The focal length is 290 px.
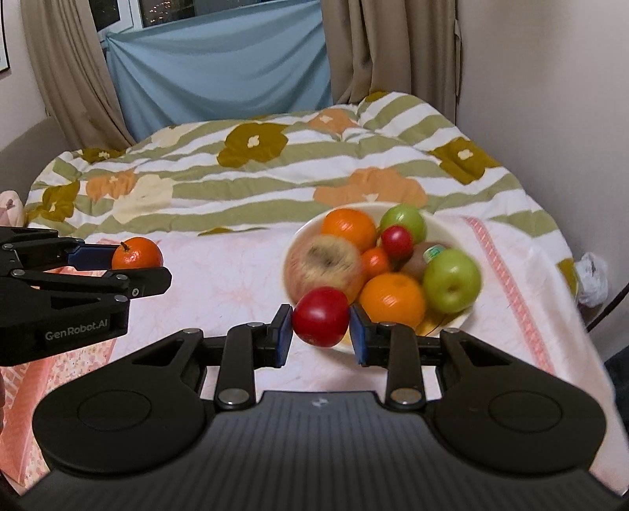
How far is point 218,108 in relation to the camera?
136.0 centimetres

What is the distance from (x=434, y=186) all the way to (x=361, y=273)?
0.563 meters

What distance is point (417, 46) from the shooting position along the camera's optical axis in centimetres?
106.5

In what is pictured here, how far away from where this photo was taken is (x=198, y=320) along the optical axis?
289 mm

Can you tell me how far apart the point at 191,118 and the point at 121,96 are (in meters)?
0.454

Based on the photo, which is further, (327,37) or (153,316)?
(327,37)

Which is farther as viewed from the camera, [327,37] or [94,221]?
[327,37]

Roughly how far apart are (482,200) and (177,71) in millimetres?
1469

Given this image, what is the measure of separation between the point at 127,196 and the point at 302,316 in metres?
0.980

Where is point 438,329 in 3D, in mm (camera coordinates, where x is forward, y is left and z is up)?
(243, -109, -79)

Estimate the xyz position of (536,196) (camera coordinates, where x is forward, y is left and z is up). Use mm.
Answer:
(838, -786, 165)

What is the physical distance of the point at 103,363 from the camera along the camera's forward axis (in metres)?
0.247

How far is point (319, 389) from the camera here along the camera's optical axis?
0.228 m

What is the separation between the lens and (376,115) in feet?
3.497

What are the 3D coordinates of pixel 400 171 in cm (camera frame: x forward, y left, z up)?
(76.7, -22.4, 19.3)

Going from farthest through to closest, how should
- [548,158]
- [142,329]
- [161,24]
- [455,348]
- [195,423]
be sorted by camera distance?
[161,24], [548,158], [142,329], [455,348], [195,423]

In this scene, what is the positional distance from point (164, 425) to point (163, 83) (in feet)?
5.424

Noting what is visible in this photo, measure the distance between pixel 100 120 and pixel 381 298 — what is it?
1.630m

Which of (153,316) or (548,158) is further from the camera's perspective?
(548,158)

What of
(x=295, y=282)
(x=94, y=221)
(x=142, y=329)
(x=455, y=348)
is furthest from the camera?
(x=94, y=221)

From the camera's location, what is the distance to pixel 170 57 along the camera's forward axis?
44.68 inches

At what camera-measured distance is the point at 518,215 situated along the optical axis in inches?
22.32

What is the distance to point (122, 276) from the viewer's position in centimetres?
13.3
